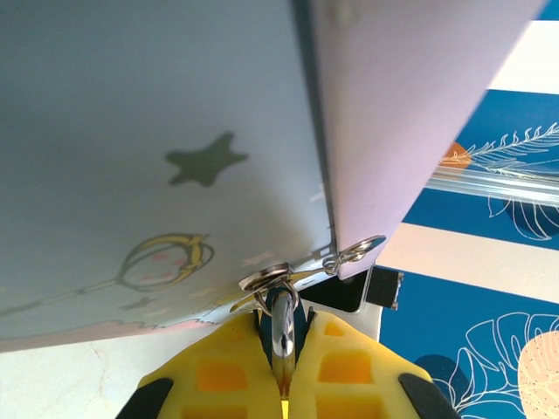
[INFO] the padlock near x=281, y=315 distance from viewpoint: 7.2 cm
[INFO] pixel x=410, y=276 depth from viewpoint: 73.6 cm
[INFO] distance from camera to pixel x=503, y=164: 72.3 cm
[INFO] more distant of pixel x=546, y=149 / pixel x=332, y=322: Pixel x=546, y=149
